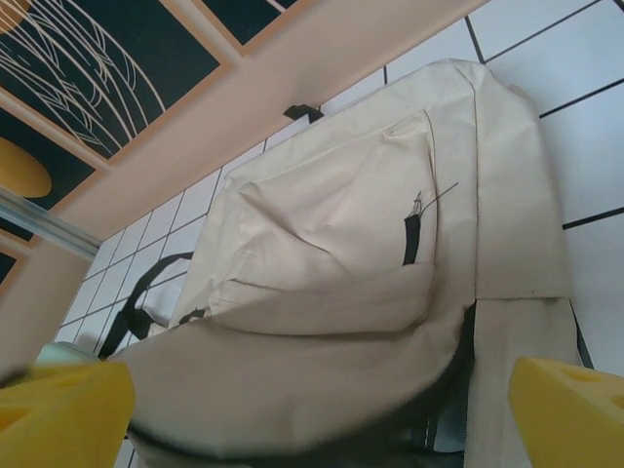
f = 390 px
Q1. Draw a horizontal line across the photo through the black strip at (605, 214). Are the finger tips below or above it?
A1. In the photo, the finger tips are below the black strip at (605, 214).

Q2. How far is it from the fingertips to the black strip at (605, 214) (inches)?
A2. The Euclidean distance from the gripper fingertips to the black strip at (605, 214) is 8.5 inches.

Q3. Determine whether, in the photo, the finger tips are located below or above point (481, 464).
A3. In the photo, the finger tips are above point (481, 464).

